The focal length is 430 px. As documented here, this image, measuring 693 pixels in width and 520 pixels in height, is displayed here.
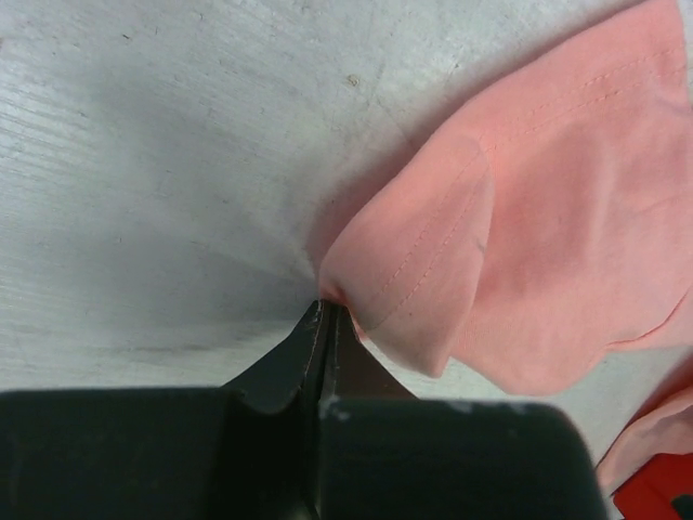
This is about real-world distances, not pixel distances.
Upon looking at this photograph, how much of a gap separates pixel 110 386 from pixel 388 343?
92 millimetres

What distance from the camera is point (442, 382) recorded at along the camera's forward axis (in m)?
0.206

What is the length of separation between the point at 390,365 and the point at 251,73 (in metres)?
0.129

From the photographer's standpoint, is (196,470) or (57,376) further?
(57,376)

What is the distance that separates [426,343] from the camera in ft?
0.465

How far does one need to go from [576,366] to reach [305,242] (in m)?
0.127

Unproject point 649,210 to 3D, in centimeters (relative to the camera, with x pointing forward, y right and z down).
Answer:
(16.2, 11.7, -2.1)

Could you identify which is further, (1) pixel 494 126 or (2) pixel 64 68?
(1) pixel 494 126

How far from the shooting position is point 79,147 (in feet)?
0.319

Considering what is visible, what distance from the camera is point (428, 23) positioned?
0.361 ft

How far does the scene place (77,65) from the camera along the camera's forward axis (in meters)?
0.089

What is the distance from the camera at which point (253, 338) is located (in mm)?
148

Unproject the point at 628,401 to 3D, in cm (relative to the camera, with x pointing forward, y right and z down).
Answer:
(31.2, 21.1, 10.1)

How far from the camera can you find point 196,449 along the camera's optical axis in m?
0.031

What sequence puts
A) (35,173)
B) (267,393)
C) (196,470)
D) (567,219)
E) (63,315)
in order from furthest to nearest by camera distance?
1. (567,219)
2. (63,315)
3. (35,173)
4. (267,393)
5. (196,470)

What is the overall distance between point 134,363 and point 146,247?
0.141 ft

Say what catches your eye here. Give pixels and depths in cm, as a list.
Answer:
- tabletop [162,163]: 10.6 cm
- pink shirt [541,239]: 15.3 cm

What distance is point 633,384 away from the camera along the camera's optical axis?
0.297m
